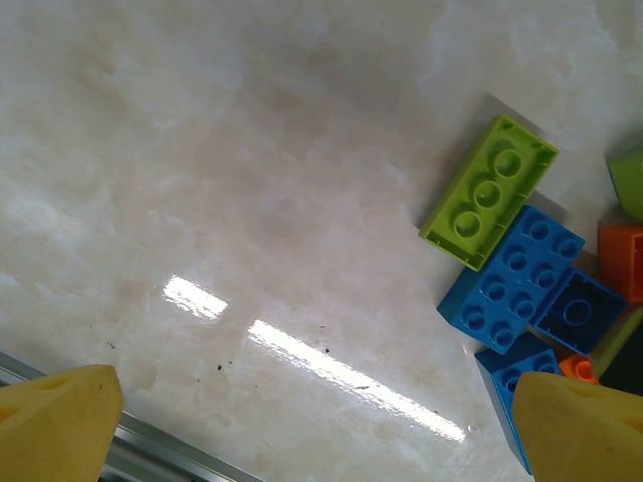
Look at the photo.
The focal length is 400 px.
To get the lime green lego near (489, 191) centred in the shot as soon as possible, should the camera turn left or right?
Answer:
Right.
Which side edge, right or left, could the lime green lego near (489, 191) reach with the shorter sideways trip?
Answer:
Right.
Should a hand pushing the blue brick near (512, 281) toward the gripper rest on its right side, camera's view?
Answer:
Yes.
